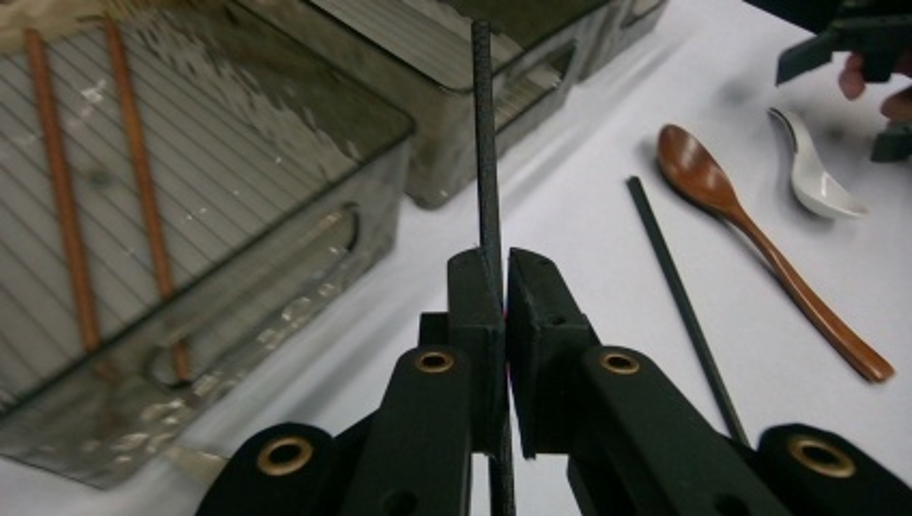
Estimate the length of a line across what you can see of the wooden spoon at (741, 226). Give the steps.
Physical span ≈ 17.6 cm
Endpoints: (661, 135), (876, 381)
Span in the image = √((876 − 661)² + (381 − 135)²) = 327 px
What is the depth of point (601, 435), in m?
0.065
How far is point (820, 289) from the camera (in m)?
0.274
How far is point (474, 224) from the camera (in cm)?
25.4
